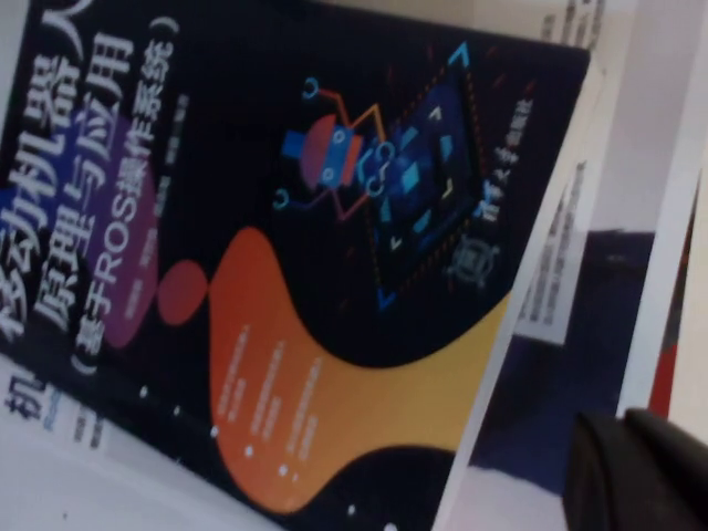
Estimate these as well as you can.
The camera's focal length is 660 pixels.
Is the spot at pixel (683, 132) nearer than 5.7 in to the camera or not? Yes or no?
No
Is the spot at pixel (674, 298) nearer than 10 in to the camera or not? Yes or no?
Yes
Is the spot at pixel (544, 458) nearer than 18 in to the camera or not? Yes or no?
Yes
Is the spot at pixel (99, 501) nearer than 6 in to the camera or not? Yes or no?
No
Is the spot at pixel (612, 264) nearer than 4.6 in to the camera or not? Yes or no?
No
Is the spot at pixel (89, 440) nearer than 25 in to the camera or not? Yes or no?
Yes
